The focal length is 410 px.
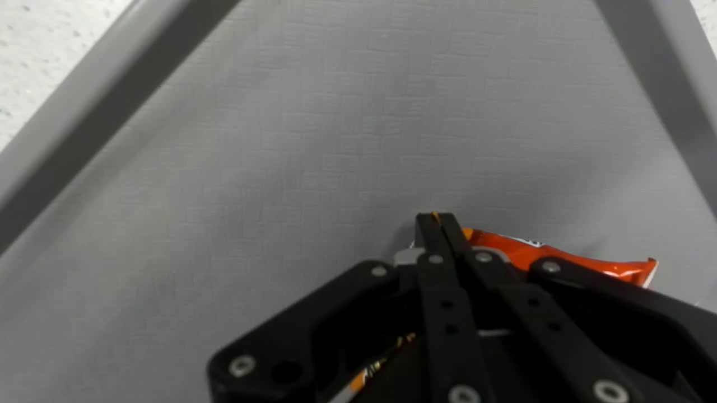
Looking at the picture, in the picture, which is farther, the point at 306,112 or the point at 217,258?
the point at 217,258

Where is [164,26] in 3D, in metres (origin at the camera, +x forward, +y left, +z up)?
(0.135, 0.065, 0.056)

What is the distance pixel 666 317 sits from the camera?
96mm

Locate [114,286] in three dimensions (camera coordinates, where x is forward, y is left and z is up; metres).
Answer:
(0.185, 0.112, -0.041)

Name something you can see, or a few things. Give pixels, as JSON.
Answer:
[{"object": "packet", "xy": [606, 267]}]

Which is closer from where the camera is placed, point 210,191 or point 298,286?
point 210,191

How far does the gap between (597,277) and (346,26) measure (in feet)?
0.388

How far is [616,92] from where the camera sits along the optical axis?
0.565 ft

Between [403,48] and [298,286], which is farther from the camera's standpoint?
[298,286]

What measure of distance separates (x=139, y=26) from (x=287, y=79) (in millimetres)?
51

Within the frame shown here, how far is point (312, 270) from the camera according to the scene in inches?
7.56

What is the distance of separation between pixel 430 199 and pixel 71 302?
0.557 feet

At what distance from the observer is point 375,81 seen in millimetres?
161

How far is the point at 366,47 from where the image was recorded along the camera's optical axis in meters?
0.156

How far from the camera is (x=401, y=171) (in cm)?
17.7

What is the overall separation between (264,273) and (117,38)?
0.110 metres

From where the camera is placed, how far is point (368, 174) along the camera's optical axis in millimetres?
176

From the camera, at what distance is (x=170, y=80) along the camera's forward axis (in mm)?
154
